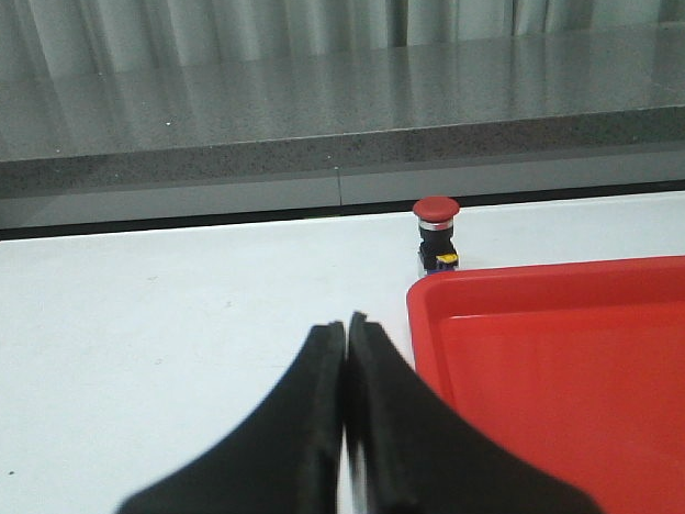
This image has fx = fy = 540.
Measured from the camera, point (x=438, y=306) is 16.8 inches away.
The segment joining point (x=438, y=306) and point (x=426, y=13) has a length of 29.7 inches.
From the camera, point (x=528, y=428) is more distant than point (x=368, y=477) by 9.8 inches.
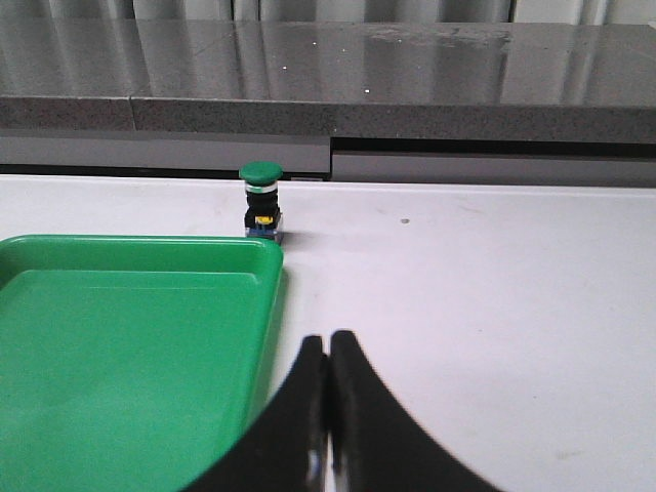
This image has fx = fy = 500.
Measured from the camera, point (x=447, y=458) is 2.7 inches away.
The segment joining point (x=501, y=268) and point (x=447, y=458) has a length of 15.8 inches.
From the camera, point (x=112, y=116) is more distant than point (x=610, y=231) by 3.2 inches.
